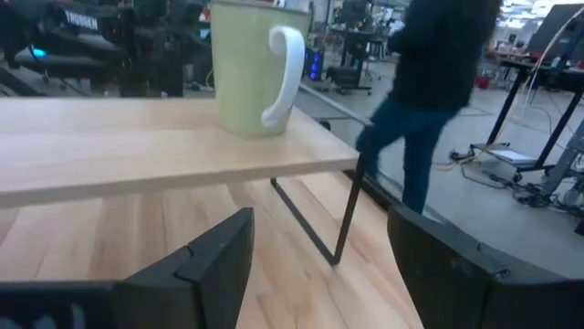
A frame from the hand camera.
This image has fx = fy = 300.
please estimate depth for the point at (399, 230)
9.7 cm

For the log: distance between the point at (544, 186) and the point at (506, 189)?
25.7 cm

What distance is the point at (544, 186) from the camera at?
240.9 cm

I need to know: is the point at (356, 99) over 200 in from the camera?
no

